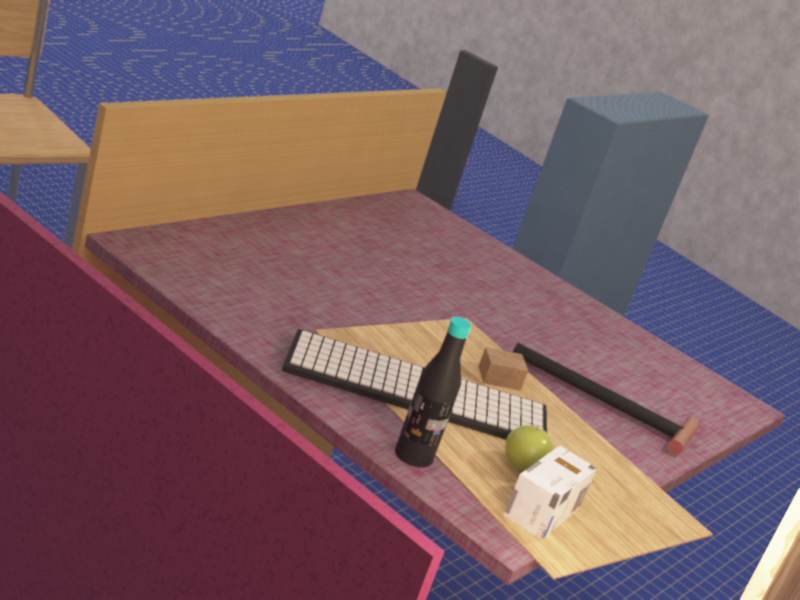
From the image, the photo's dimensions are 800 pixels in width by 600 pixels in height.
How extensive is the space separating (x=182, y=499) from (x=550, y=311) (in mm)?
987

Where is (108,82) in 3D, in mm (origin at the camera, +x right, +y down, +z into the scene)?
(-1264, -943, 5178)

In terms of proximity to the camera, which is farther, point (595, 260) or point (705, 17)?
point (705, 17)

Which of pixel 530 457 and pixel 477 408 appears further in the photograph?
pixel 477 408

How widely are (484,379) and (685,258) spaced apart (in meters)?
3.503

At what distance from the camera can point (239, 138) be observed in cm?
225.7

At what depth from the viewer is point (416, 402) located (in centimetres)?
171.3

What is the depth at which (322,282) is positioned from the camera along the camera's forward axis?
219.4 cm

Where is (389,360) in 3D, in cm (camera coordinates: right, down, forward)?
(-1.7, 10.0, 197.1)

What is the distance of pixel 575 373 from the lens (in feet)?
6.889

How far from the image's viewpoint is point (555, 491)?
5.407 ft

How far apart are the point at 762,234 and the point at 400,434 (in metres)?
3.654

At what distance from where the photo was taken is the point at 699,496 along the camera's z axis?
11.542 feet

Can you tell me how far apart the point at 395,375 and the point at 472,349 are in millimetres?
243

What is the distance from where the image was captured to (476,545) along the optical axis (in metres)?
1.628

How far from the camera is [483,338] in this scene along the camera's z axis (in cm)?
217.6

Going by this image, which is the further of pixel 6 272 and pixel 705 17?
pixel 705 17
